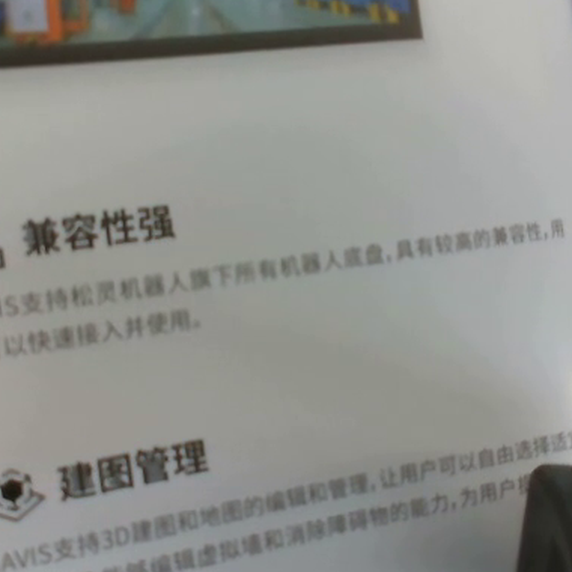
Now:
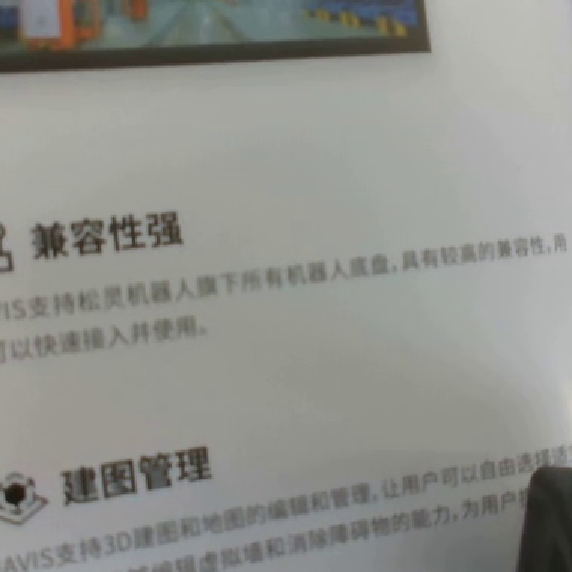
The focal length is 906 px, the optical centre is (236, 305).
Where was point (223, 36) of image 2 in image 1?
[212, 27]
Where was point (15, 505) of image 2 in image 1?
[13, 501]
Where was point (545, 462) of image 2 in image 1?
[544, 452]
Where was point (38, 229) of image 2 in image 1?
[29, 225]
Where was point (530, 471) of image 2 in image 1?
[529, 461]
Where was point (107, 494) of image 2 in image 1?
[104, 489]
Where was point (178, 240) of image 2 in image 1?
[170, 233]
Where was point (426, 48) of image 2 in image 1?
[418, 35]
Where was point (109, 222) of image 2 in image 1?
[100, 216]
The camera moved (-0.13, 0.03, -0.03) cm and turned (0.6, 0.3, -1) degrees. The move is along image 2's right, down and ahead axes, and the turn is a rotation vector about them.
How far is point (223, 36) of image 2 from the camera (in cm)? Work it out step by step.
Match in image 1: (212, 27)
Lens distortion: small
With the camera's turn undone = (212, 27) rotated by (-0.6, -0.3, 1) degrees = (212, 37)
Disparity in x = 212 − 223 = -11 px
Pixels from centre = 212 − 236 = -24 px
Depth = (focal length × move right − pixels from centre × move ahead) / disparity = (906 × (-0.13) − (-24) × (-0.03)) / (-11) = (-117.78 − 0.72) / (-11) = -118.5 / (-11) = 10.8 cm
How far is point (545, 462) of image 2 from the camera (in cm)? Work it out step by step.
Match in image 1: (544, 452)
Lens distortion: small
With the camera's turn undone = (544, 452) rotated by (-0.6, -0.3, 1) degrees = (537, 467)
Disparity in x = 537 − 545 = -8 px, too small to triangulate
Depth by eye ≈ 12.2 cm
